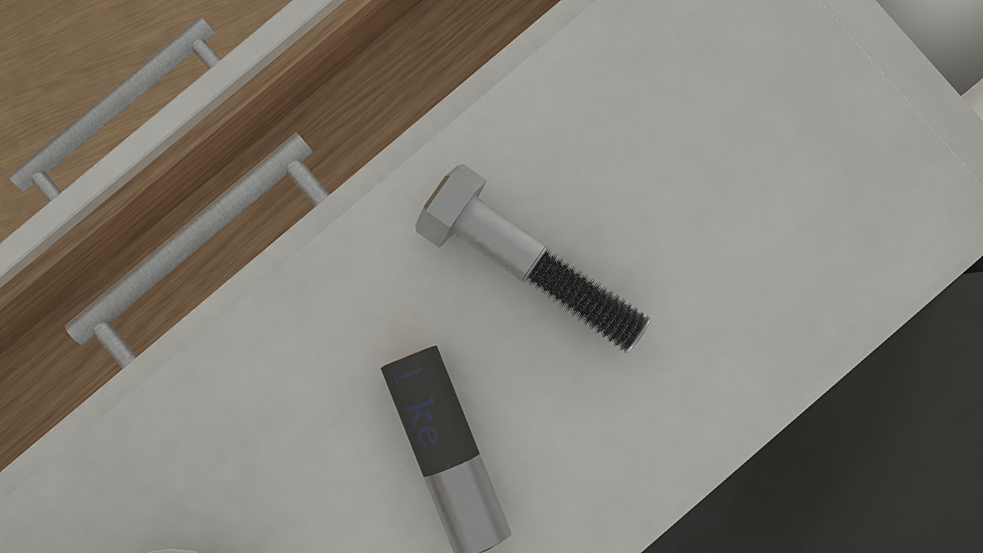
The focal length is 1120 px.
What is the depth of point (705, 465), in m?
0.397
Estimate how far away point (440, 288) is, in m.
0.401
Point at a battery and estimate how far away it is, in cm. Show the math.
Pixel: (446, 452)
Edges: (419, 464), (474, 442)
Size in the image = √((474 - 419)² + (464 - 442)²) = 59 px
Physical size ≈ 2.0 cm
Distance from the camera = focal length × physical size / size in the image = 1120 × 2.0 / 59 = 38.0 cm
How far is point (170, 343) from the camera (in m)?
0.418
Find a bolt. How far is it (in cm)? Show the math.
Pixel: (523, 256)
Edges: (433, 193), (639, 337)
Size in the image = √((639 - 433)² + (337 - 193)²) = 251 px
Physical size ≈ 8.5 cm
Distance from the camera = focal length × physical size / size in the image = 1120 × 8.5 / 251 = 37.9 cm
